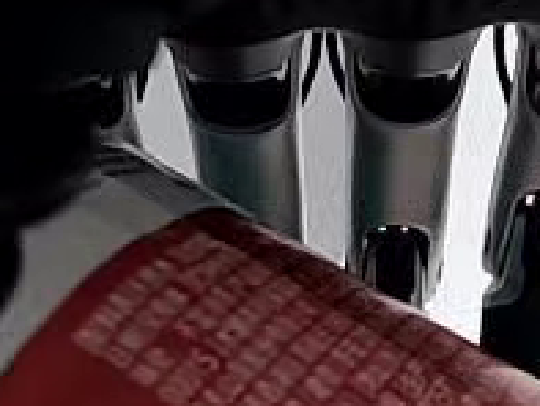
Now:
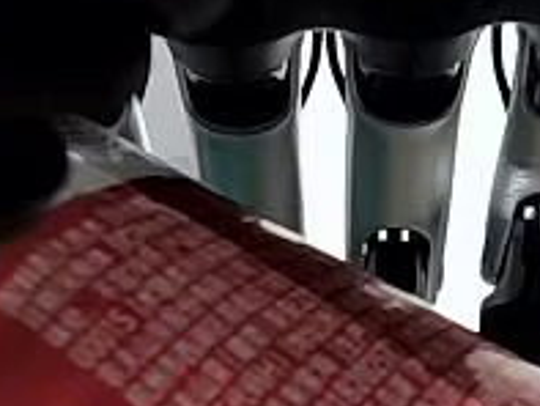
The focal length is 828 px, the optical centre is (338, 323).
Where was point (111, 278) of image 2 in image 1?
moved
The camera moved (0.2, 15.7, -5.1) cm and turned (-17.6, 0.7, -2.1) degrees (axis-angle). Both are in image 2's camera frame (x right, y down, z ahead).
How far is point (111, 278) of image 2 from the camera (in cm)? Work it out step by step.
In image 1: it moved, so can't triangulate
Estimated depth ~ 8.2 cm
